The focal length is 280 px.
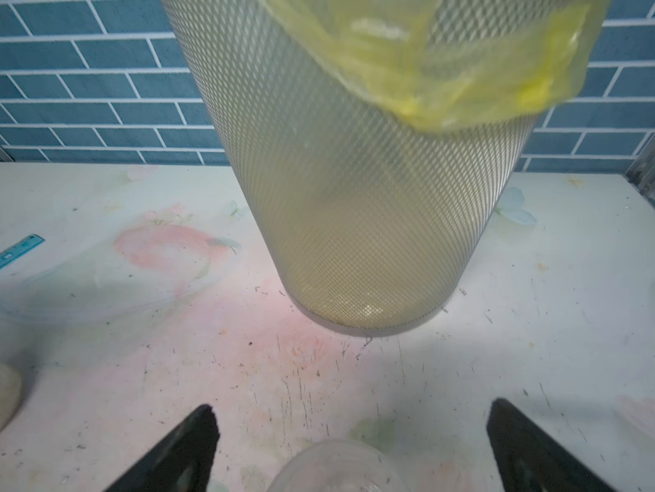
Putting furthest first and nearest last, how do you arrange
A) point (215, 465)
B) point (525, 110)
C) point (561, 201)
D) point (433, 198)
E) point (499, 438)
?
point (561, 201)
point (215, 465)
point (433, 198)
point (525, 110)
point (499, 438)

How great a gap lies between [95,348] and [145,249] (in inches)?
5.08

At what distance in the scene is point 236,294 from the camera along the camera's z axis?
31.9 centimetres

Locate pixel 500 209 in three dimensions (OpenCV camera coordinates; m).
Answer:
(0.246, -0.047, 0.376)

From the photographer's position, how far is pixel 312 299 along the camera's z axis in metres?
0.25

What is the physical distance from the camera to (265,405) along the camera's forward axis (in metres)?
0.24

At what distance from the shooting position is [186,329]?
29.4 cm

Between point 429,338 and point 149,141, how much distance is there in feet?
1.92

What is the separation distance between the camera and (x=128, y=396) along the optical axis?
0.829 feet

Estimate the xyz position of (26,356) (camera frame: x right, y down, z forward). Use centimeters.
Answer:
(-29.6, 10.2, 29.0)

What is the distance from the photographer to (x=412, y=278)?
0.674ft

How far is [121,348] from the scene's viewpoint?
285 millimetres

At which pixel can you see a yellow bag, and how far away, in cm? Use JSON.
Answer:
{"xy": [459, 64], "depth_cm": 9.7}

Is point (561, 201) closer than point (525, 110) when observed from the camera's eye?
No

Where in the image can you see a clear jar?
(333, 464)

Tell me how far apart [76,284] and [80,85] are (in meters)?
0.35

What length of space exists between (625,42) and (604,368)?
1.264 ft

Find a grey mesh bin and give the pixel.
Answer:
(366,213)

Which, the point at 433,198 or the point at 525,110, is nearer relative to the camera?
the point at 525,110

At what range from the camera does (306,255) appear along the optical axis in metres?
0.20
